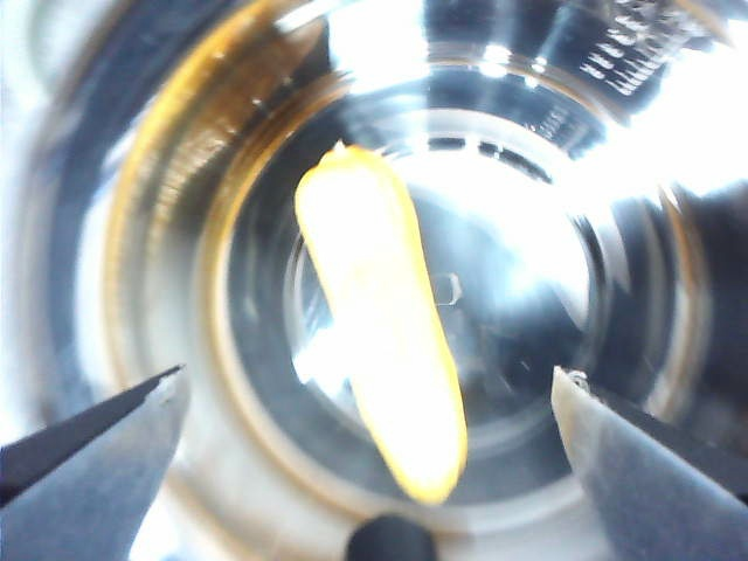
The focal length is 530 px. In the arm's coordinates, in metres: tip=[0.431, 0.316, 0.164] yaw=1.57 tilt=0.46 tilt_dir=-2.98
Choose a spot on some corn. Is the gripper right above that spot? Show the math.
Corn: pixel (380, 365)
Spot straight below the gripper: (397, 379)
Offset right in the image ≈ -0.006 m
Offset up in the image ≈ 0.005 m
Image right, in the arm's axes = (cos(yaw), sin(yaw)) = (cos(1.57), sin(1.57)) = (0.001, 1.000)
Image up, in the arm's axes = (-sin(yaw), cos(yaw)) = (-1.000, 0.001)
Move = offset right × image right + offset up × image up = -0.006 × (0.001, 1.000) + 0.005 × (-1.000, 0.001) = (-0.005, -0.006) m
Goal = tip + move = (0.431, 0.316) + (-0.005, -0.006) = (0.426, 0.310) m
Distance to move = √((-0.005)² + (-0.006)²) = 0.008 m
Lined up (within 0.02 m)? 0.008 < 0.02, so yes
